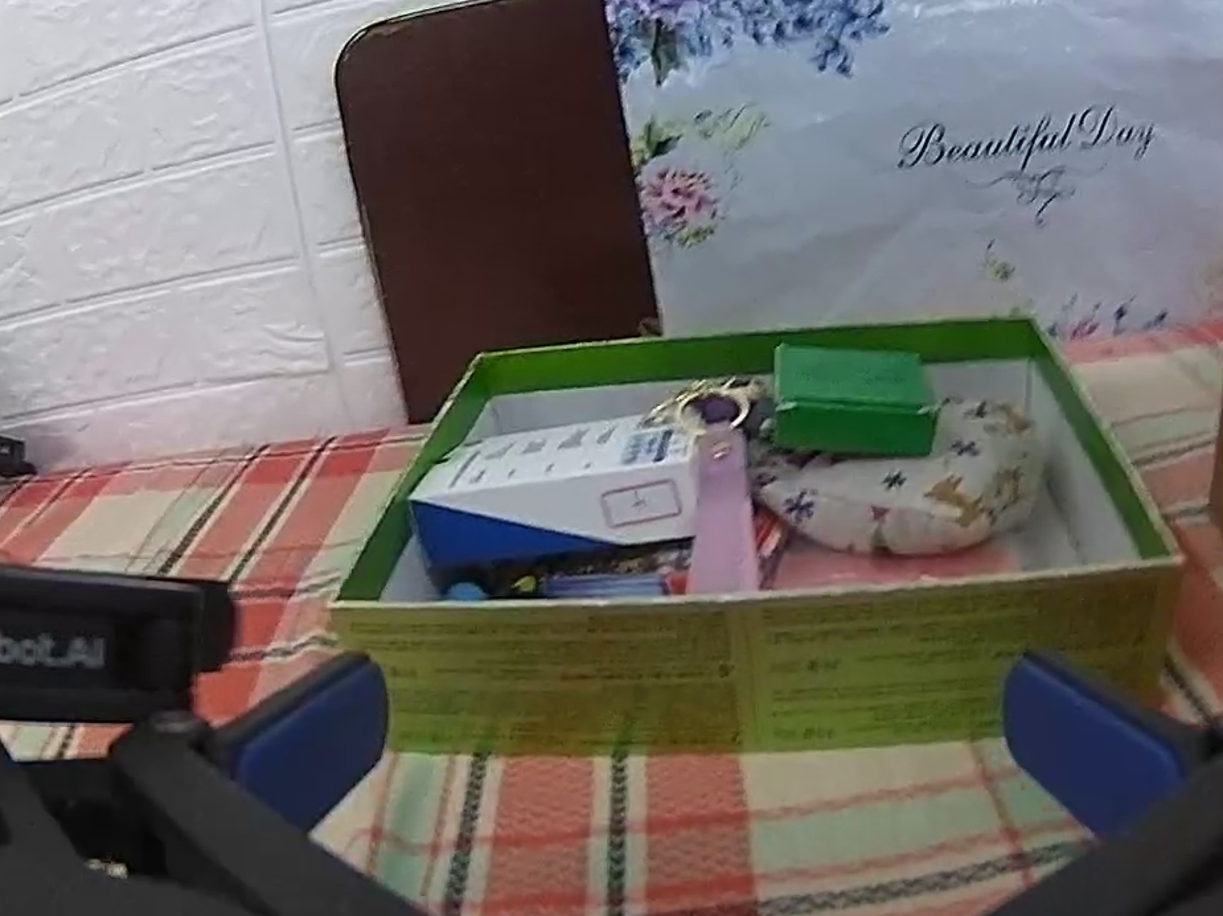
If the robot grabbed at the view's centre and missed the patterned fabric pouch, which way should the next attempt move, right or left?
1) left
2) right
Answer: 2) right
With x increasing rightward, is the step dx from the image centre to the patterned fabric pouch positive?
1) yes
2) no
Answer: 1) yes
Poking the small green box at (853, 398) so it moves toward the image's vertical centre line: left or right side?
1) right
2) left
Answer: 1) right
